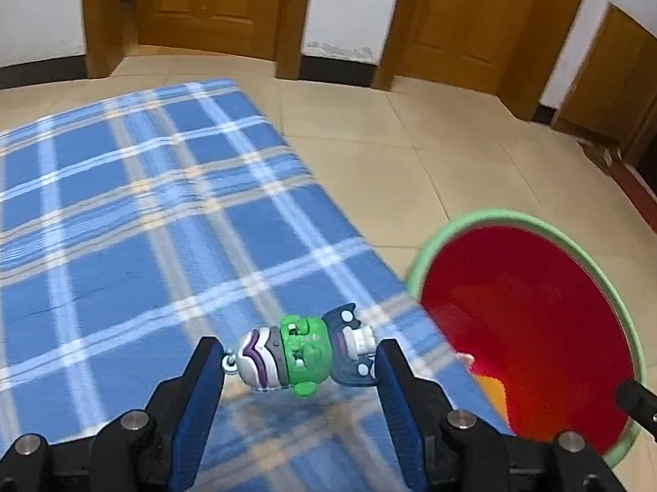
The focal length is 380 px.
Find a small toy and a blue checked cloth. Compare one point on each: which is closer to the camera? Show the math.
Small toy: at (299, 352), depth ≈ 11.5 cm
Blue checked cloth: at (47, 271), depth ≈ 19.0 cm
Compare the depths: 11.5 < 19.0
Closer to the camera: small toy
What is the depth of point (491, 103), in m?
1.869
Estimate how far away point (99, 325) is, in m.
0.175
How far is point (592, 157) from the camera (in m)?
1.725
